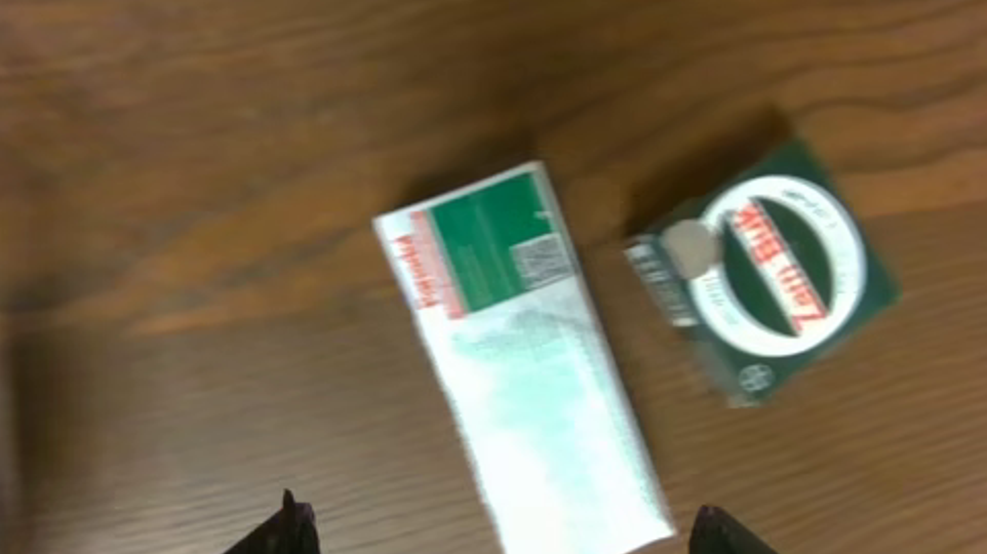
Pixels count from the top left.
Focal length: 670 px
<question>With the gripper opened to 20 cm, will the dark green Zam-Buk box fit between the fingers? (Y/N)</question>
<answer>Y</answer>
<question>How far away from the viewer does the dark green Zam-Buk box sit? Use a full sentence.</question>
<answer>The camera is separated from the dark green Zam-Buk box by 20.4 cm.</answer>
